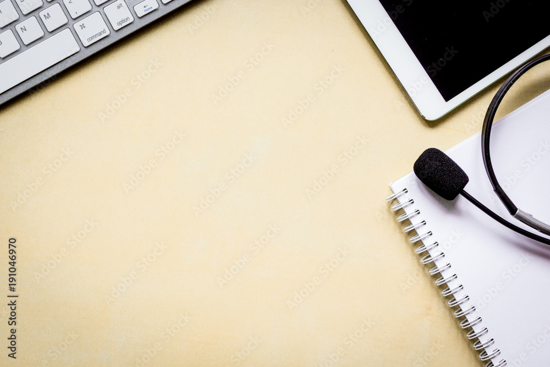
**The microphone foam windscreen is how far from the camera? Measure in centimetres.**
Depth: 31.0cm.

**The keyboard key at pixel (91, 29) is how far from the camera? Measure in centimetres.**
Depth: 32.1cm.

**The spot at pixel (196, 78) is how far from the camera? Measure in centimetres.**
Depth: 33.5cm.

